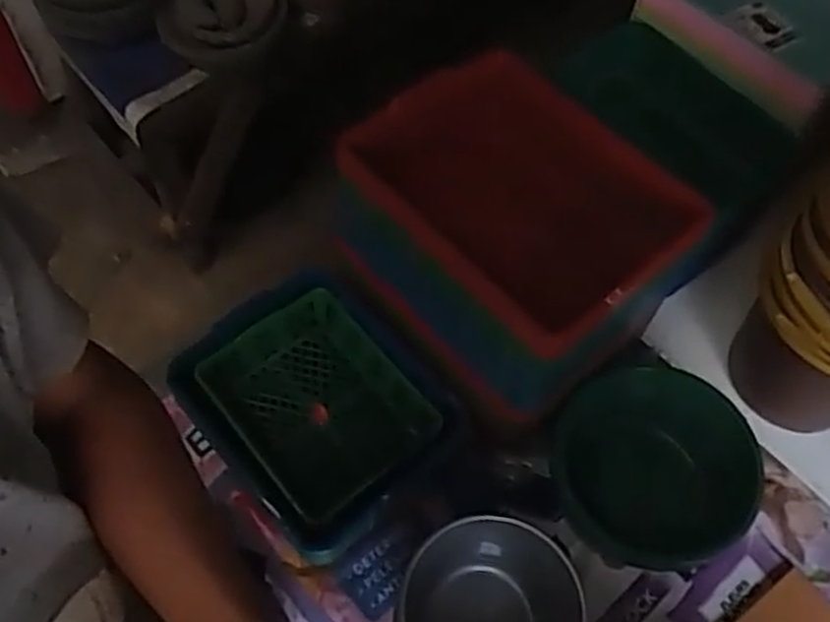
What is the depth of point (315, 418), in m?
1.012
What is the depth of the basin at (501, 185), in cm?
97.4
